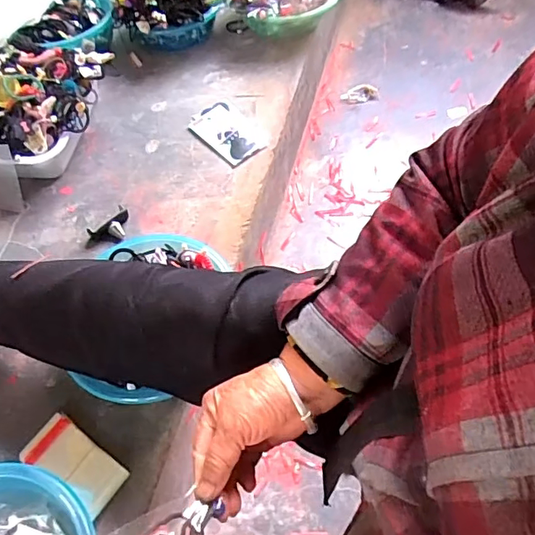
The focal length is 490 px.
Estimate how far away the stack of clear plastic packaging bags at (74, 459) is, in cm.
58.2
